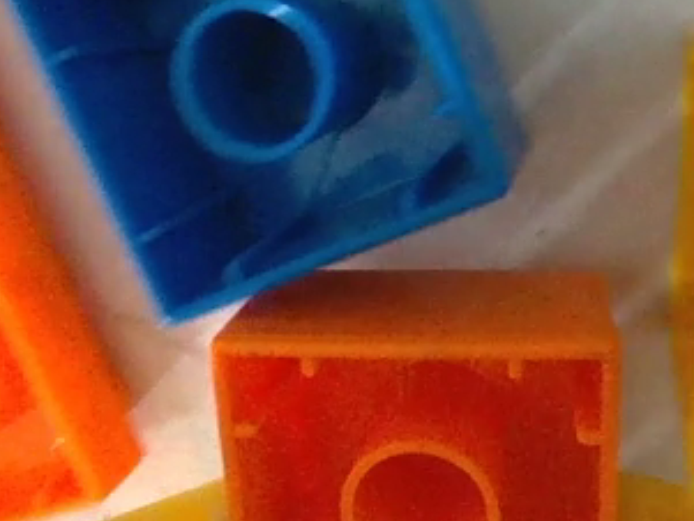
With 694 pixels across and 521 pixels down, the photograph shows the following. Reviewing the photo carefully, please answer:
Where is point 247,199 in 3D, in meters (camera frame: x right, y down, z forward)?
(-0.010, -0.006, 0.092)

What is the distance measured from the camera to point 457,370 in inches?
3.07

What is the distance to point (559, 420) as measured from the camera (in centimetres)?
7.6

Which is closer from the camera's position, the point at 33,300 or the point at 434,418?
the point at 434,418

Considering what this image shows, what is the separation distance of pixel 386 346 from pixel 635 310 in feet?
0.105

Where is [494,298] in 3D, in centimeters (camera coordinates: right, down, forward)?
(1.3, 0.3, 8.2)

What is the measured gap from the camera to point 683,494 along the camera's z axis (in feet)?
0.272

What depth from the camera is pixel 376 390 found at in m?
0.080

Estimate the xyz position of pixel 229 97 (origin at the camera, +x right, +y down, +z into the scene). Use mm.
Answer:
(-10, -14, 78)

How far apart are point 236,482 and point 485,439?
0.067 feet

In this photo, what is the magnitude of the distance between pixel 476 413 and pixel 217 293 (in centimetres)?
2.4

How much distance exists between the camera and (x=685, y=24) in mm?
80

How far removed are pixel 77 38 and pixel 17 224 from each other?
0.030m

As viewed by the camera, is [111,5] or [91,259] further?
[91,259]

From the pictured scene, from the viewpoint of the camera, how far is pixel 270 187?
0.305 feet

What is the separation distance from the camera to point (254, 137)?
3.01 inches

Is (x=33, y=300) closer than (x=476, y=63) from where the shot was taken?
No

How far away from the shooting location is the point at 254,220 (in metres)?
0.093

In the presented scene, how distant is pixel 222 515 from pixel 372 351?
0.024 meters

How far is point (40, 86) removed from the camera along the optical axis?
0.101 metres
